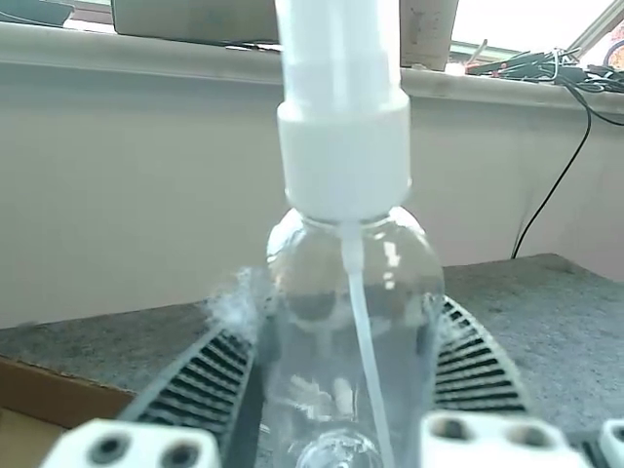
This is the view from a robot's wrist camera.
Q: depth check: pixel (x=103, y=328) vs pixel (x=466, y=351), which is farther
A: Comparing pixel (x=103, y=328) with pixel (x=466, y=351), the object at greater depth is pixel (x=103, y=328).
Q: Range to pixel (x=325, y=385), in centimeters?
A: The distance from the camera to pixel (x=325, y=385) comes out to 10.6 centimeters.
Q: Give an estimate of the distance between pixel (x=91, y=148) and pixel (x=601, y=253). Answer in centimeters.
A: In the real scene, pixel (x=91, y=148) and pixel (x=601, y=253) are separated by 92.9 centimeters, point to point.
